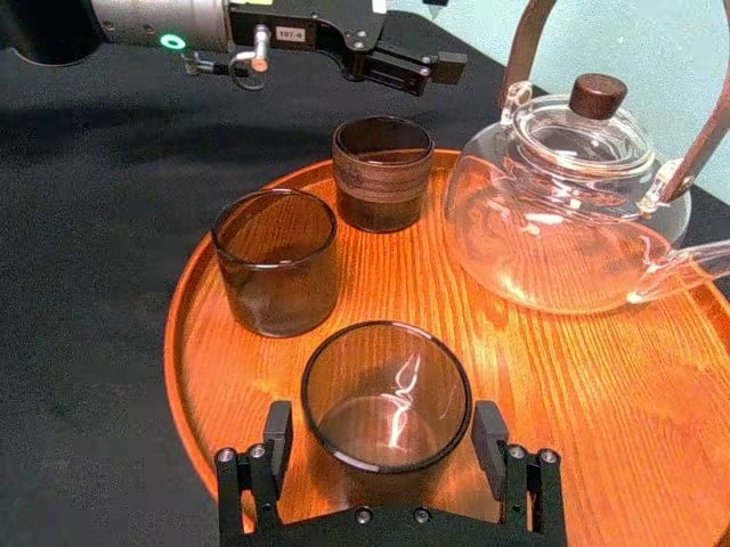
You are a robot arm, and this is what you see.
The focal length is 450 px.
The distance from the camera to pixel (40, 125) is 43.3cm.
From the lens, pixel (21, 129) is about 42.9cm away.
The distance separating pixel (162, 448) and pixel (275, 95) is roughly 40.8cm.
